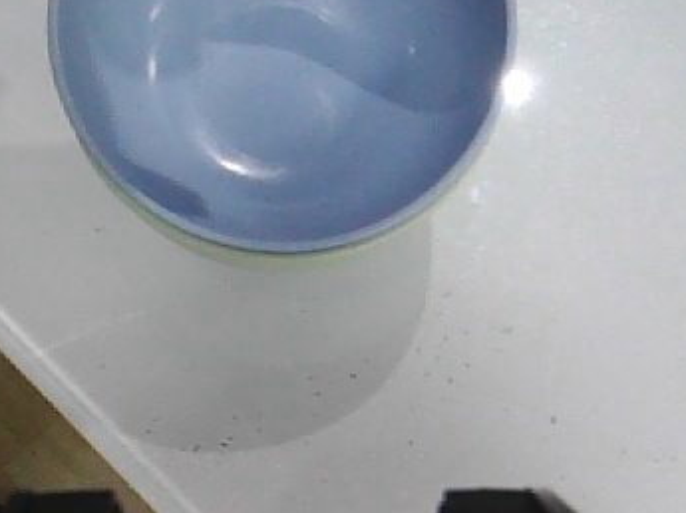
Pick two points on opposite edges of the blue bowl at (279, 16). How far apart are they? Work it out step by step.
Real size ~ 13.3 cm
Edges: (50, 49), (508, 49)
Size in pixels = 508 - 50 = 458 px
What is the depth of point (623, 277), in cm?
33.4
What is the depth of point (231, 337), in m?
0.332
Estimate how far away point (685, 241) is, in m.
0.338
